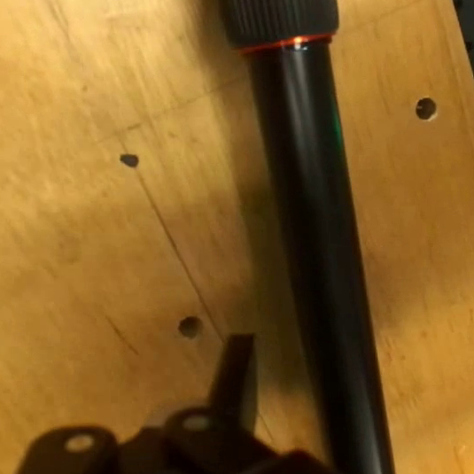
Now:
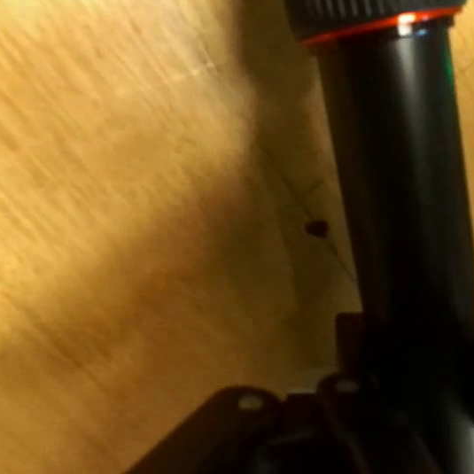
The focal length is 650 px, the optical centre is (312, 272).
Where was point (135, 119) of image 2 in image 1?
out of view
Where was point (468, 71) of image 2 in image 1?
hidden
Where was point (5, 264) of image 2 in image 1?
out of view
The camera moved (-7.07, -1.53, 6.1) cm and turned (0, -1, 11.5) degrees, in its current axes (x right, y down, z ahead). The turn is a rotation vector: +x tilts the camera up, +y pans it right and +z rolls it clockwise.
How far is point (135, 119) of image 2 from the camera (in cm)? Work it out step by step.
In image 1: out of view, so can't triangulate
Depth by eye ≈ 15.6 cm
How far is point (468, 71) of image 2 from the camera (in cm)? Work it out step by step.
In image 1: hidden, so can't triangulate
Depth by eye ≈ 18.4 cm
